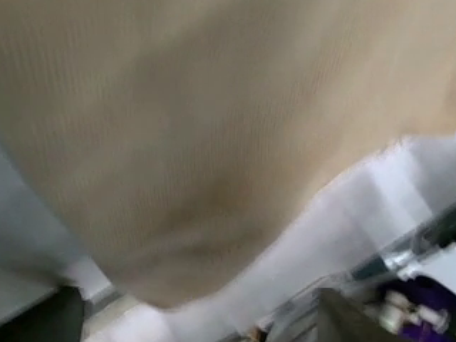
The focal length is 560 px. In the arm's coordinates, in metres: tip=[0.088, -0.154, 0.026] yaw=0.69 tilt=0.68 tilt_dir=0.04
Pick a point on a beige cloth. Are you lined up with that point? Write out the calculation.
Beige cloth: at (198, 74)
Spot straight below the gripper: (189, 288)
Offset right in the image ≈ 0.013 m
Offset up in the image ≈ 0.076 m
Image right, in the arm's axes = (cos(yaw), sin(yaw)) = (cos(0.69), sin(0.69)) = (0.771, 0.637)
Image up, in the arm's axes = (-sin(yaw), cos(yaw)) = (-0.637, 0.771)
Move = offset right × image right + offset up × image up = 0.013 × (0.771, 0.637) + 0.076 × (-0.637, 0.771) = (-0.038, 0.067) m
New position = tip + move = (0.088, -0.154) + (-0.038, 0.067) = (0.050, -0.087) m
Length of the move = √((-0.038)² + 0.067²) = 0.077 m
Lined up (within 0.02 m)? 0.077 ≥ 0.02, so no
